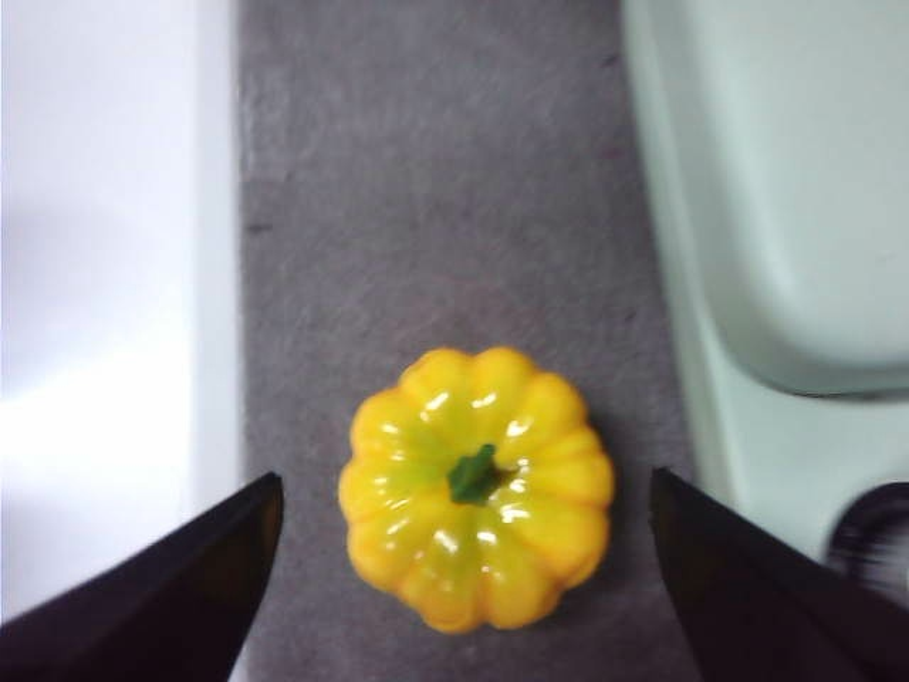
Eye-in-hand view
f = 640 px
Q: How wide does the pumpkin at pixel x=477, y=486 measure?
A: 7.4 cm
